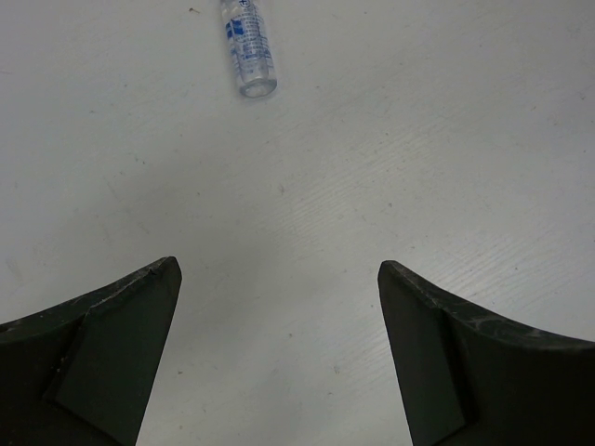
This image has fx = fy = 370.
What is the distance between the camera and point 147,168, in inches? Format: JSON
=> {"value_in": 12.2}
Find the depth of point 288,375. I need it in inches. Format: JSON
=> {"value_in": 11.4}
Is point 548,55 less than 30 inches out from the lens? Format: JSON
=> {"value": true}
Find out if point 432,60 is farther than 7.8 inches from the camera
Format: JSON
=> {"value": true}
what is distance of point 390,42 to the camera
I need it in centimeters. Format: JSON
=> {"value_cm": 30.7}
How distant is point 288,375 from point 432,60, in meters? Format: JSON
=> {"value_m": 0.286}
